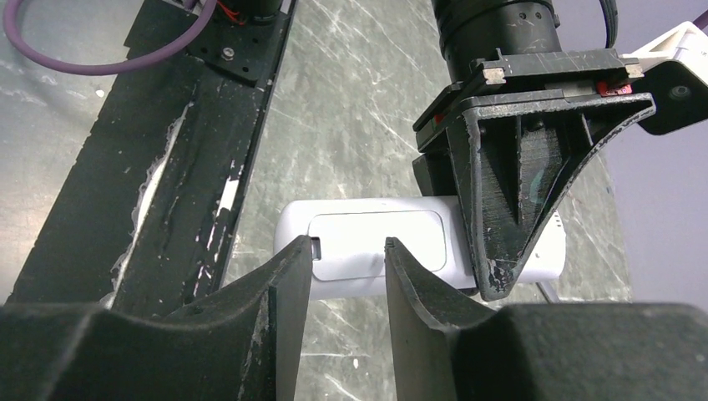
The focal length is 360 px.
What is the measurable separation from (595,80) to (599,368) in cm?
18.4

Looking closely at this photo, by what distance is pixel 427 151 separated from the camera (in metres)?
0.197

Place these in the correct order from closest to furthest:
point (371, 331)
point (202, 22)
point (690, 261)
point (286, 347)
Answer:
point (286, 347) → point (202, 22) → point (371, 331) → point (690, 261)

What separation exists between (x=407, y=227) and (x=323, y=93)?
0.293 metres

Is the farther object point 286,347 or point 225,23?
point 225,23

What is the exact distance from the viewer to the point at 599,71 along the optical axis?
164 millimetres

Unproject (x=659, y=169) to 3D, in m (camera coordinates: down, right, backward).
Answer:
(-0.057, 0.573, -0.687)

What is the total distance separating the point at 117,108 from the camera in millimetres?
289

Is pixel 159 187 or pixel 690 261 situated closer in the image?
pixel 159 187

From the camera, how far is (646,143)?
2.360 ft

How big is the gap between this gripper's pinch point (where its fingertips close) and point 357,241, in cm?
0.7

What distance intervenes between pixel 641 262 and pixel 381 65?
1.984 ft

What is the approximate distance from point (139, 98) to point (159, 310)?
17.3cm

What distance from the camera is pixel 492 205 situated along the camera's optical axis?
16.1cm

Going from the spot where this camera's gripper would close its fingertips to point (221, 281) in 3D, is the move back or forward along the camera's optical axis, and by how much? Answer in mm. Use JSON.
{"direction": "forward", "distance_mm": 147}

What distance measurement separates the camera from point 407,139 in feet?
1.522

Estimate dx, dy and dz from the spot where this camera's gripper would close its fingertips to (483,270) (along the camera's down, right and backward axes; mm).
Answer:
(12, 59, -7)

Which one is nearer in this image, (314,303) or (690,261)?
(314,303)

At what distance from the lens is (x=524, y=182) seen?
0.164 m

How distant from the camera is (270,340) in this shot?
0.083 m

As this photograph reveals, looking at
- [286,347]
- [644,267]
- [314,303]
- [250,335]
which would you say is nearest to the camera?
[250,335]

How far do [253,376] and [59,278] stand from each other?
24.6 centimetres

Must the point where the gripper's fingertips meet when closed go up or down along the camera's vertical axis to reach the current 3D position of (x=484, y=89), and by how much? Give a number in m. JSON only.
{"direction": "up", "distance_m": 0.063}

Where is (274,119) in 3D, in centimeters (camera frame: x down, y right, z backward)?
(-8.2, -8.8, -37.0)

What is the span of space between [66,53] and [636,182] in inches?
35.34

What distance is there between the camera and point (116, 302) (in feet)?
0.829

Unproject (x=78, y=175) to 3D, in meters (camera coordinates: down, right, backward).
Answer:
(-0.017, -0.207, -0.262)
